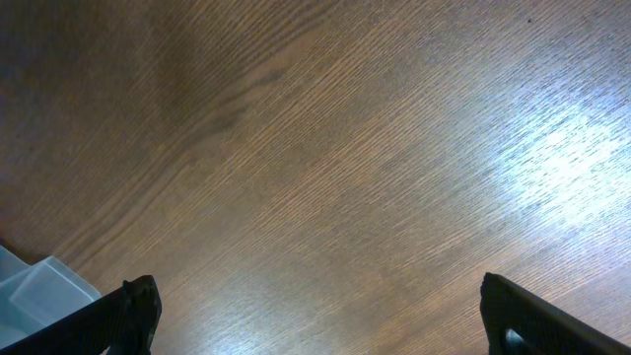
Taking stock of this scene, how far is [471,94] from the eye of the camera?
0.216m

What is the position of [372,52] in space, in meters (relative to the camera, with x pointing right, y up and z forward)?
(0.040, 0.083, 0.214)

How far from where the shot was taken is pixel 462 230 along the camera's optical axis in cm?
25.0

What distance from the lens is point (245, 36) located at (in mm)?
219

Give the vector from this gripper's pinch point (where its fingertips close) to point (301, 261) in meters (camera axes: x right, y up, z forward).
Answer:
(-0.010, -0.038, 0.180)

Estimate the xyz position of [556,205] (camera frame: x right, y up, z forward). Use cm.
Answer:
(18.2, -2.2, 23.6)

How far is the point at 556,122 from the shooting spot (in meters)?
0.217

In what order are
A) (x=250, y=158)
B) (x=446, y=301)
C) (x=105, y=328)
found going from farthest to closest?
(x=446, y=301), (x=250, y=158), (x=105, y=328)

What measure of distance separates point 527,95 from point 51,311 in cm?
46.4

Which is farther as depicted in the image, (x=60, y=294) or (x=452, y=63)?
(x=60, y=294)

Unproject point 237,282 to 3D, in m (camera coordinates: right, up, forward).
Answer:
(-0.068, -0.096, 0.289)

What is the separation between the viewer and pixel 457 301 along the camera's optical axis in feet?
0.893

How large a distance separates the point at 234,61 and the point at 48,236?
0.242 meters

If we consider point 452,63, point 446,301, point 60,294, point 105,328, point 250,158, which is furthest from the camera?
point 60,294

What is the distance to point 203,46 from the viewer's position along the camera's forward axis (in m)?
0.224

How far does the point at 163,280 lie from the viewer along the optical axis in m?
0.297

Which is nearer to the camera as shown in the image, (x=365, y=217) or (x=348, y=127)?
(x=348, y=127)

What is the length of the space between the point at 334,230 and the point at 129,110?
185 millimetres

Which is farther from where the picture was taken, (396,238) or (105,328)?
(396,238)

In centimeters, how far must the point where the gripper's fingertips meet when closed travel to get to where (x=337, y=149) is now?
15.5

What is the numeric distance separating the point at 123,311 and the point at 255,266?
8.06 inches

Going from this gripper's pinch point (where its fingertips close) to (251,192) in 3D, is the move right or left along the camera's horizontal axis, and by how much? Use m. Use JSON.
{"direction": "left", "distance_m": 0.049}

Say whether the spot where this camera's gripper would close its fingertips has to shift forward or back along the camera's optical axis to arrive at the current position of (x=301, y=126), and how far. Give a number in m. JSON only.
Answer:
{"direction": "forward", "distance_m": 0.141}

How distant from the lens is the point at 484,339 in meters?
0.283

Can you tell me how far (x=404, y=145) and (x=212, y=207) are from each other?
0.528 ft

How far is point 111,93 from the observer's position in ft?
0.792

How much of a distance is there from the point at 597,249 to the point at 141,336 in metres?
0.310
